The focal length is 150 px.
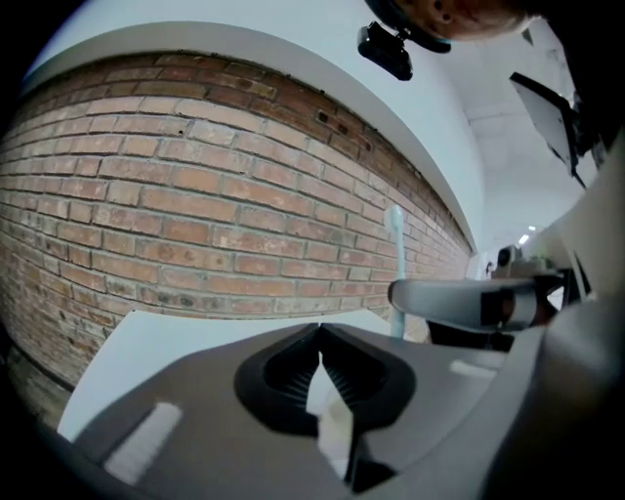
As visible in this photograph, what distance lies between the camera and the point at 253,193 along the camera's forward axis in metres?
0.316

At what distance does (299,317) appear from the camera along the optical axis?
1.415 ft

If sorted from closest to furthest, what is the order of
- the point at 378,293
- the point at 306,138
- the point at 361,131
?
the point at 306,138
the point at 361,131
the point at 378,293

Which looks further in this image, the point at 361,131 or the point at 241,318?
the point at 361,131

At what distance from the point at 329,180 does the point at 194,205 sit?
0.348m

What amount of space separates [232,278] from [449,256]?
159.6 cm

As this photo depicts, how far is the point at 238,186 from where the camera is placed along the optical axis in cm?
29.9

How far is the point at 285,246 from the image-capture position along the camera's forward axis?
14.82 inches

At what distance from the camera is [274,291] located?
0.384 m

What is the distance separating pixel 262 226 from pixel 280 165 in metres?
0.158

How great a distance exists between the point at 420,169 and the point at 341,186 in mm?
441

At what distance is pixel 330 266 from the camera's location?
1.481 ft

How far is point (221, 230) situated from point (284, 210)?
0.158 metres

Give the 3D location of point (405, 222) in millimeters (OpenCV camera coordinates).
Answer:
(419, -125, 604)

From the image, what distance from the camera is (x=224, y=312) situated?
0.330 m

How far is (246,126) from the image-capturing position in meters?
0.272

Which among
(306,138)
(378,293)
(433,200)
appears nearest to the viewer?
(306,138)

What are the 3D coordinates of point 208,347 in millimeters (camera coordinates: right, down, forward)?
(-216, 201, 231)

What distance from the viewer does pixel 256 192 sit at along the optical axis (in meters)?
0.319

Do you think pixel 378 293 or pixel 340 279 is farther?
pixel 378 293

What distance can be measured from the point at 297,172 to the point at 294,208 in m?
0.095

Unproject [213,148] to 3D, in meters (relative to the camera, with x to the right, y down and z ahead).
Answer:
(-0.224, -0.225, 0.254)
